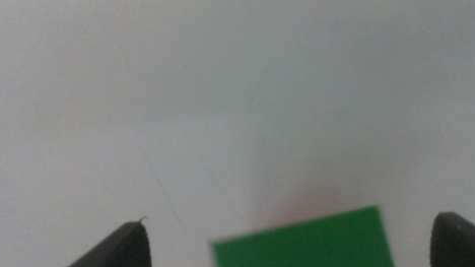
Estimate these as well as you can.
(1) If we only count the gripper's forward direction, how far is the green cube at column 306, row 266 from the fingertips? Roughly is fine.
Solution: 1 cm.
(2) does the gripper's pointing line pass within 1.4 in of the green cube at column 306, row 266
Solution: yes
